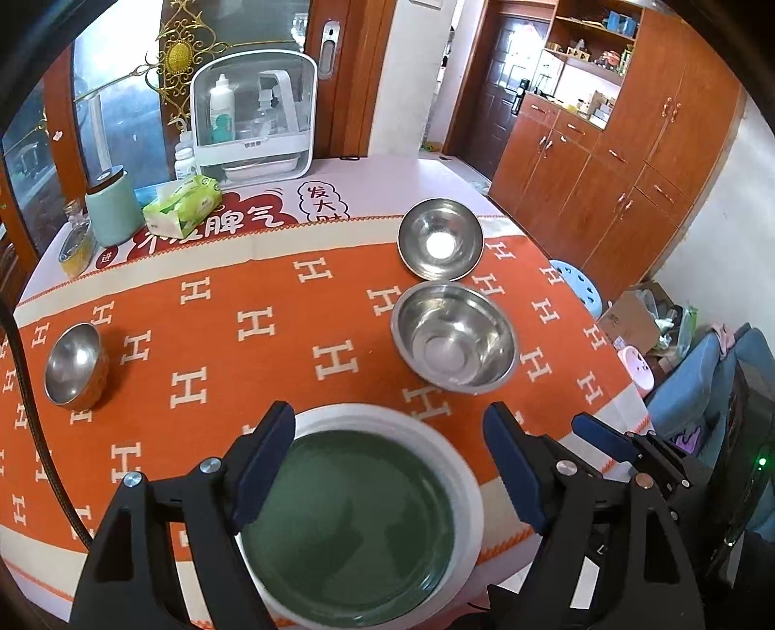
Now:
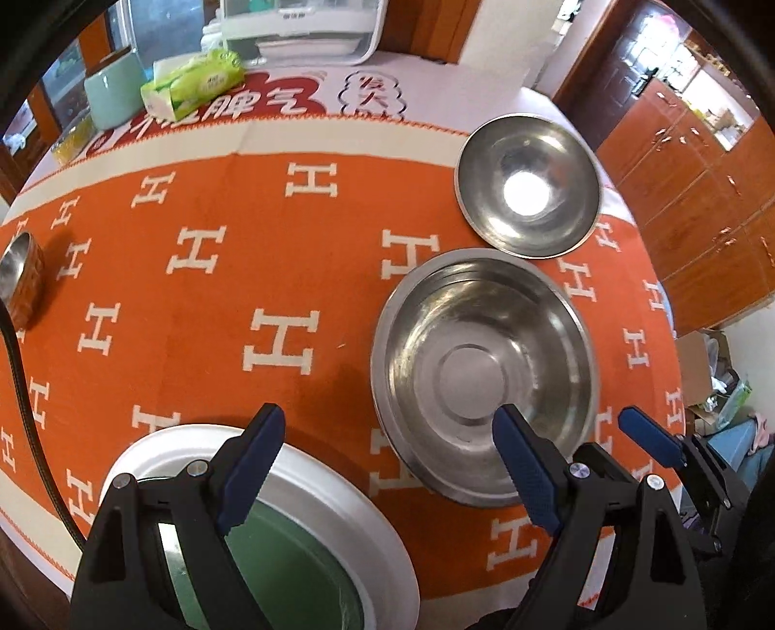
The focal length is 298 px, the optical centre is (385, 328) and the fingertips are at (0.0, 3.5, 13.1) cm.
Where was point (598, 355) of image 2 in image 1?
[516, 322]
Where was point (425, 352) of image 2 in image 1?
[415, 345]
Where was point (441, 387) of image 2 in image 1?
[429, 360]
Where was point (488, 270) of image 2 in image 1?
[434, 292]
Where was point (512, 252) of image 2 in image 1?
[442, 280]
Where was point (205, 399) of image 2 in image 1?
[300, 402]
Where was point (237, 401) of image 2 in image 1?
[321, 397]
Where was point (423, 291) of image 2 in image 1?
[403, 313]
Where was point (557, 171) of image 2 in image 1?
[454, 226]
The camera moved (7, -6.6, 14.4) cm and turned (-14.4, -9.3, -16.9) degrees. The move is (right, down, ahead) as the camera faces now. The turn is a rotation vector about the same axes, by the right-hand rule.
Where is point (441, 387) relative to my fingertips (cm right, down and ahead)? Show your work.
Match in image 1: (429, 360)
Lens distortion: small
Without the rotation = (429, 360) rotated by (14.4, 9.3, 16.9) degrees = (479, 305)
Shift in y = 305 - 387 = -82 px
Pixels from centre = 305 - 328 = -23 px
Depth = (focal length * move down - pixels from centre * move ahead) / shift = (298 * (-6.6) - (-23) * 14.4) / (-82) = (-1966.8 - (-331.2)) / (-82) = -1635.6 / (-82) = 19.9 cm
Right of the camera = (x - centre x) * depth / focal length = (441 - 385) * 19.9 / 298 = 3.7 cm
Down from the camera = (y - centre y) * depth / focal length = (387 - 328) * 19.9 / 298 = 3.9 cm
Offset = (right, down, depth) - fingertips = (3.7, 3.9, 19.9) - (0.0, 3.5, 13.1) = (3.7, 0.4, 6.8) cm
Between the fingers? no
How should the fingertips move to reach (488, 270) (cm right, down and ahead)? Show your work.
Match in image 1: (434, 292)
Lens distortion: small
Without the rotation = (434, 292) rotated by (14.4, 9.3, 16.9) degrees = (511, 235)
Shift in y = 235 - 270 = -35 px
Pixels from centre = 235 - 328 = -93 px
Depth = (focal length * move down - pixels from centre * move ahead) / shift = (298 * (-6.6) - (-93) * 14.4) / (-35) = (-1966.8 - (-1339.2)) / (-35) = -627.6 / (-35) = 17.9 cm
Right of the camera ~ 6.6 cm
Down from the camera ~ -3.7 cm
Offset = (right, down, depth) - fingertips = (6.6, -3.7, 17.9) - (0.0, 3.5, 13.1) = (6.6, -7.2, 4.8) cm
Between the fingers? no
